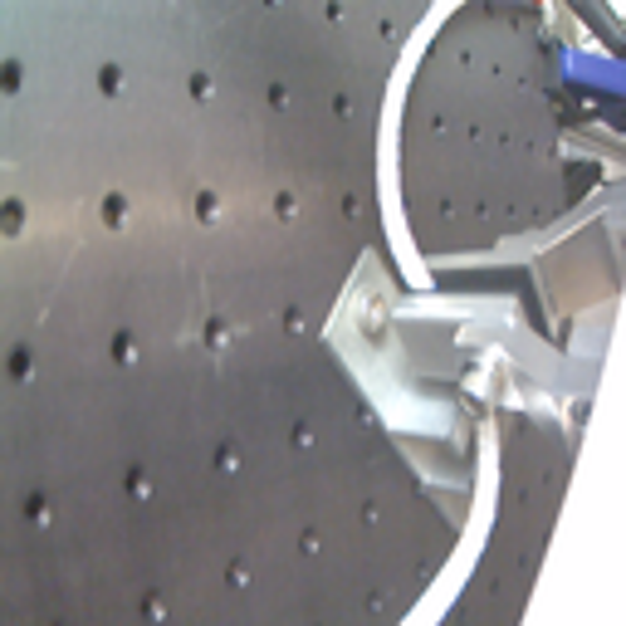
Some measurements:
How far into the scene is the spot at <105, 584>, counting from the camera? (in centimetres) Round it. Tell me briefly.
It's 11 centimetres away.

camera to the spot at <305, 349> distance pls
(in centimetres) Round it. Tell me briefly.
That's 15 centimetres.

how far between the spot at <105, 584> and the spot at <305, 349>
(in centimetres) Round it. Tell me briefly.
About 7 centimetres, straight-line.

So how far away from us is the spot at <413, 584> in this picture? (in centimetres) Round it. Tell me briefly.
17 centimetres or so.

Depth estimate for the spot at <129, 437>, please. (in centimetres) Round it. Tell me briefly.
Maybe 12 centimetres.

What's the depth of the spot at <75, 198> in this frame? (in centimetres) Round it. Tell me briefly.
About 11 centimetres from the camera.

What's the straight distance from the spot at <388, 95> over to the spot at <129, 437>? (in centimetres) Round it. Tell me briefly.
Somewhere around 12 centimetres.

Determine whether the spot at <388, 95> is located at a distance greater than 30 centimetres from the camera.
No.

